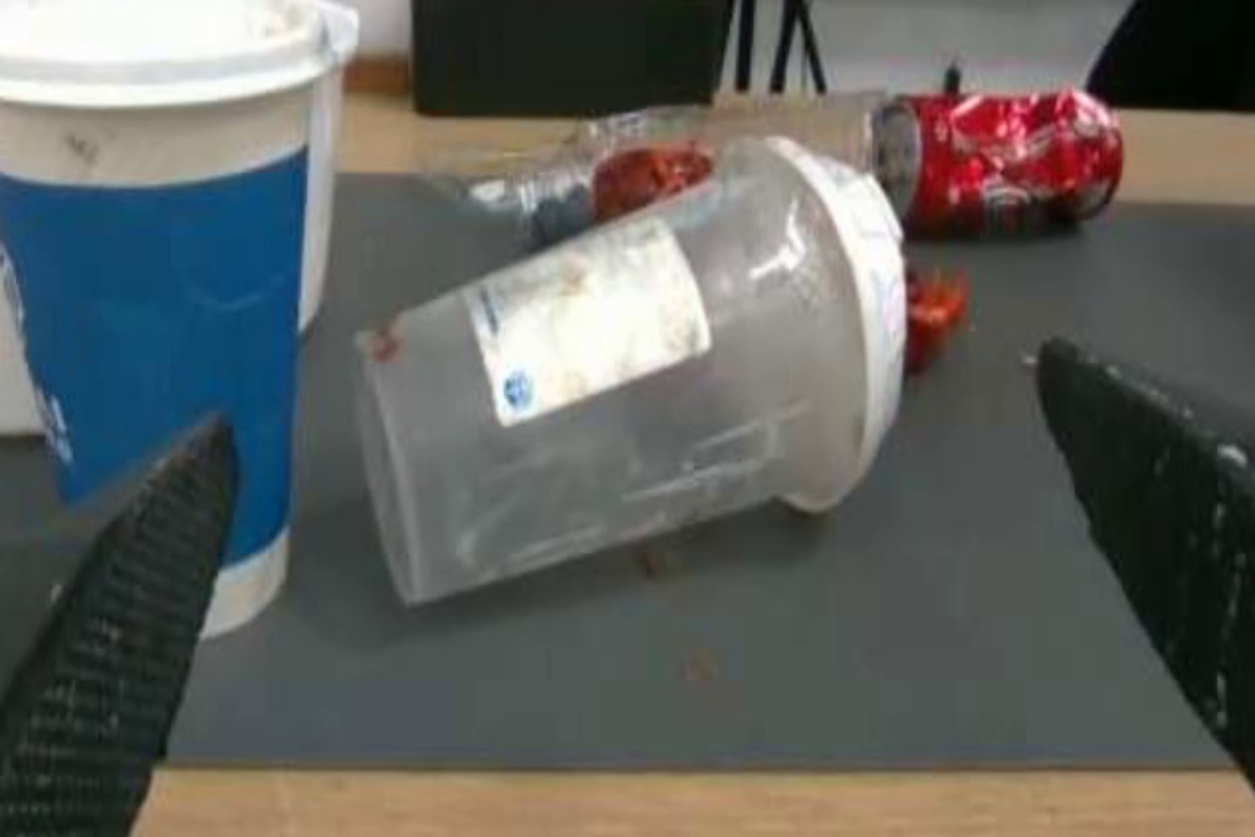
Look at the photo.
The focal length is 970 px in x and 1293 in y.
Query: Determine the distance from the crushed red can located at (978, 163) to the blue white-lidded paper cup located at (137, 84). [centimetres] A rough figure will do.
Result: roughly 45 centimetres
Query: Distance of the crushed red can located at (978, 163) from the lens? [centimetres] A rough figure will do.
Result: roughly 51 centimetres
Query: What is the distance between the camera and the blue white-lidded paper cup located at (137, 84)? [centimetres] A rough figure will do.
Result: roughly 19 centimetres
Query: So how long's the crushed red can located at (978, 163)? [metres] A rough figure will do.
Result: roughly 0.14 metres
